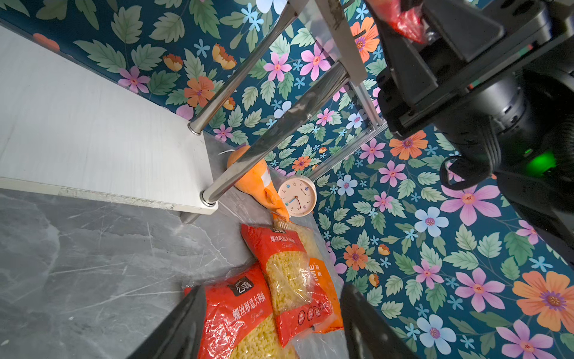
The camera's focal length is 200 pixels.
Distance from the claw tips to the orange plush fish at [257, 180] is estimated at 0.394 m.
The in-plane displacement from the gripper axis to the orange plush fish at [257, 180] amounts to 0.038 m to the left and 0.125 m down.
